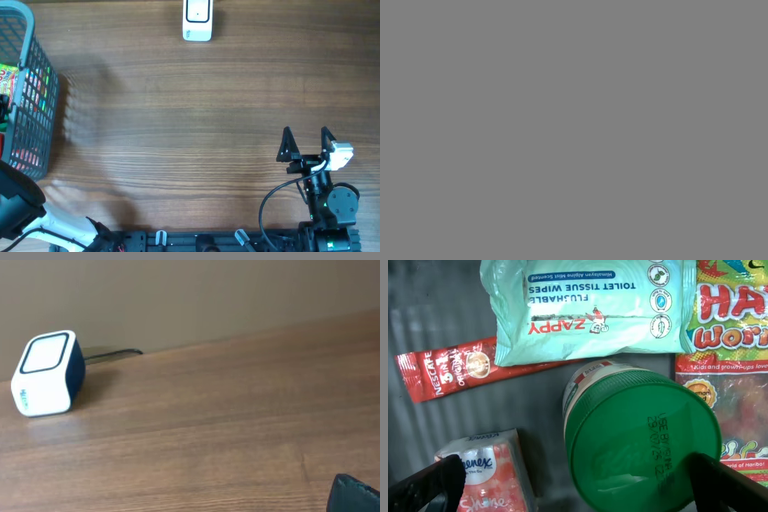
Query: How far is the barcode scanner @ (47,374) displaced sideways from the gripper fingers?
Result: 16.0 cm to the left
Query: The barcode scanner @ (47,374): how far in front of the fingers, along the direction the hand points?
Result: 38.4 cm
